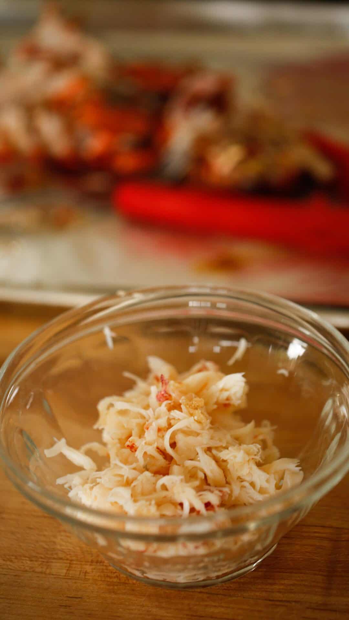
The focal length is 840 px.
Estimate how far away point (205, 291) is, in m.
0.342
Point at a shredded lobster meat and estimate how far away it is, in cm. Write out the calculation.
Location: (179, 447)
Edges: (47, 456), (296, 460)
Span in pixels = √((296 - 47)² + (460 - 456)²) = 249 px
True span ≈ 8.4 cm
Depth = focal length · true span / span in pixels = 840 · 8.4 / 249 = 28.3 cm
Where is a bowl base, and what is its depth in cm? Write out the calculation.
Location: (196, 583)
Edges: (113, 568), (276, 548)
Span in pixels = √((276 - 113)² + (568 - 548)²) = 164 px
True span ≈ 5.4 cm
Depth = focal length · true span / span in pixels = 840 · 5.4 / 164 = 27.7 cm
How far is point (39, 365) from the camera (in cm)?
32.5
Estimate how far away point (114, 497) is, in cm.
26.3
